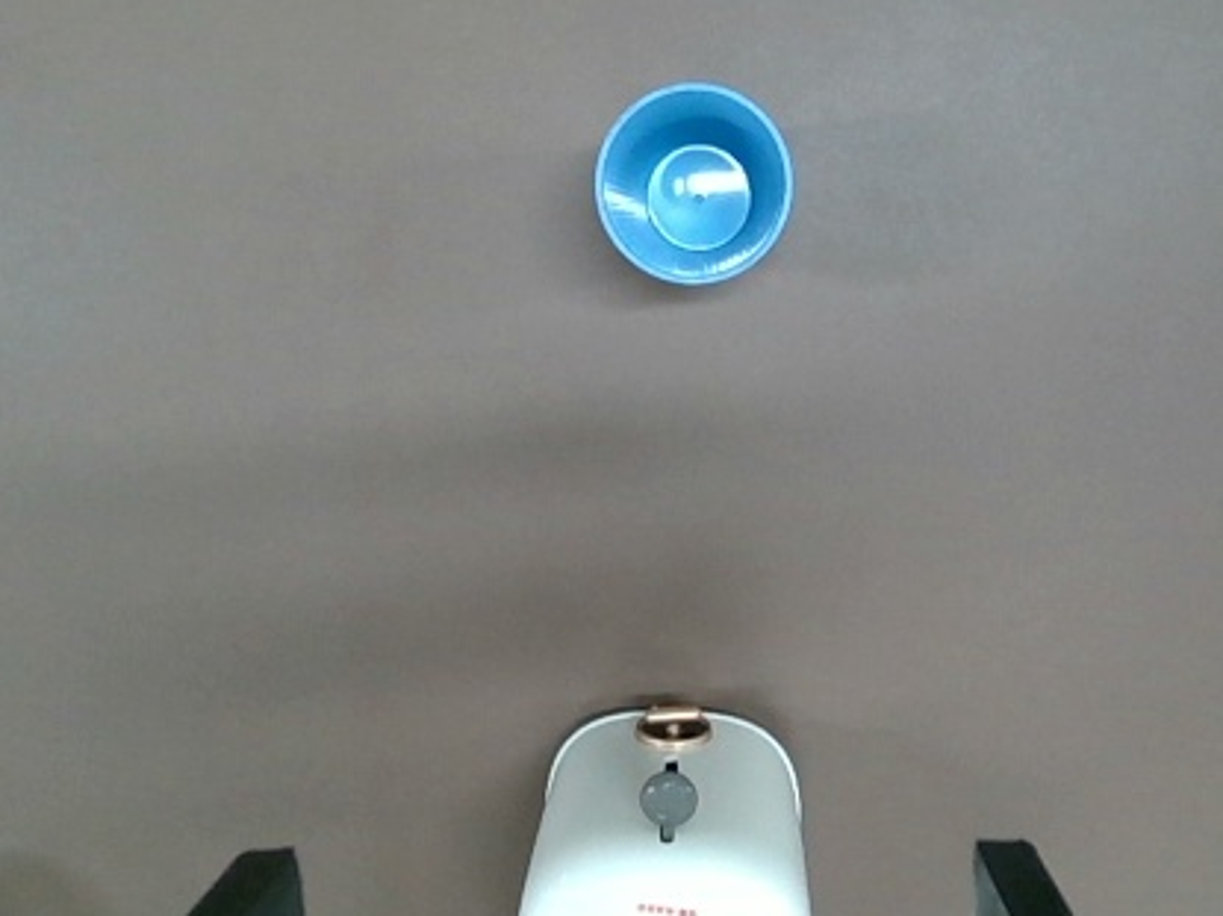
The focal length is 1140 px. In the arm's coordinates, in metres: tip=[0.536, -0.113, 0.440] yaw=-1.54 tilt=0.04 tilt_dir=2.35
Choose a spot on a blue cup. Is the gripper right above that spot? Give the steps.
Blue cup: pixel (691, 166)
Spot straight below the gripper: (713, 439)
Offset right in the image: about -0.009 m
Offset up in the image: about 0.139 m
Image right, in the arm's axes = (cos(yaw), sin(yaw)) = (cos(-1.54), sin(-1.54)) = (0.031, -1.000)
Image up, in the arm's axes = (-sin(yaw), cos(yaw)) = (1.000, 0.031)
Move = offset right * image right + offset up * image up = -0.009 * (0.031, -1.000) + 0.139 * (1.000, 0.031) = (0.139, 0.013) m
New position = tip + move = (0.536, -0.113) + (0.139, 0.013) = (0.675, -0.100) m
Length of the move = sqrt(0.139^2 + 0.013^2) = 0.140 m
Lined up (within 0.02 m)? 0.140 >= 0.02, so no
